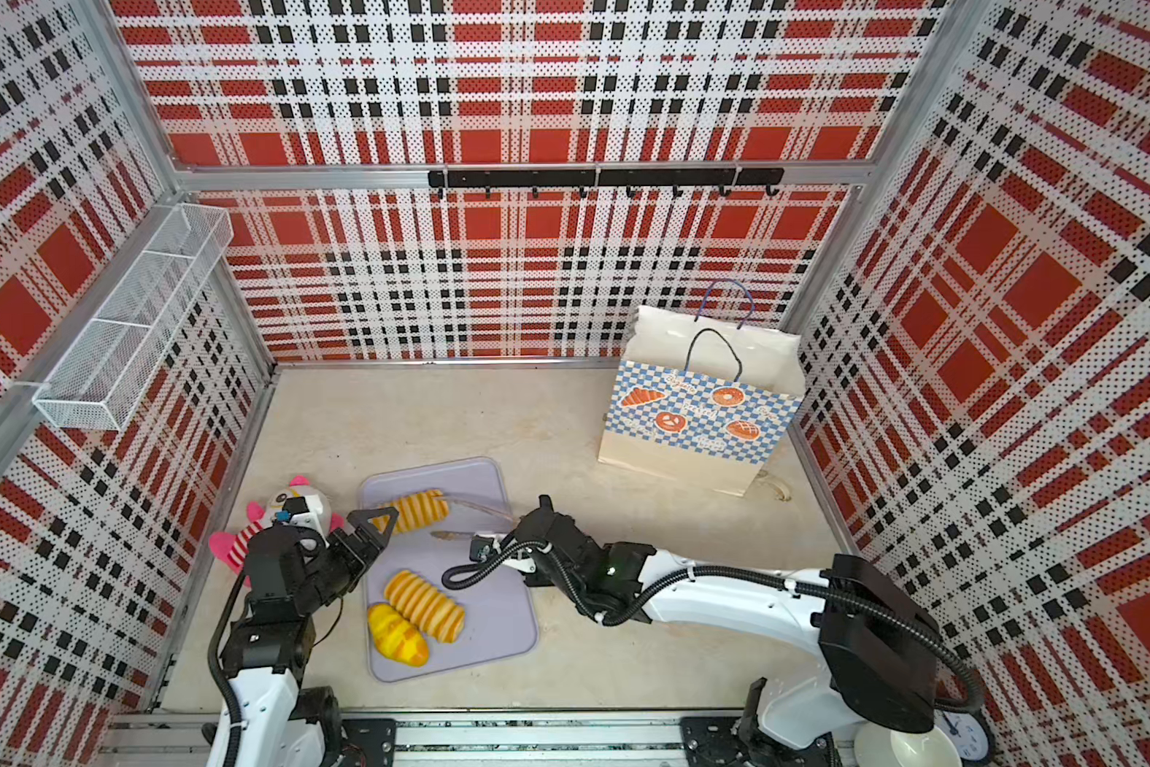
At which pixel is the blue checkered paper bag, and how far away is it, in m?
(702, 397), 0.865 m
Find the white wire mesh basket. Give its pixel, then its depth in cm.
(98, 384), 69.2 cm
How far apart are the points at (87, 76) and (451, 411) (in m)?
0.778
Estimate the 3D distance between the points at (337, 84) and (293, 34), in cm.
8.0
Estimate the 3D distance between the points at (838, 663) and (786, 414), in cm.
48.5
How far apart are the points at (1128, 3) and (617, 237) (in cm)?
64.9
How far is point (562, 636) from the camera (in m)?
0.853
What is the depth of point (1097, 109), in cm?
59.4
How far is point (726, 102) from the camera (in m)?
0.837
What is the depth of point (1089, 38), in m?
0.602
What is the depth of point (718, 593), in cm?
51.4
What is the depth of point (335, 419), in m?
1.154
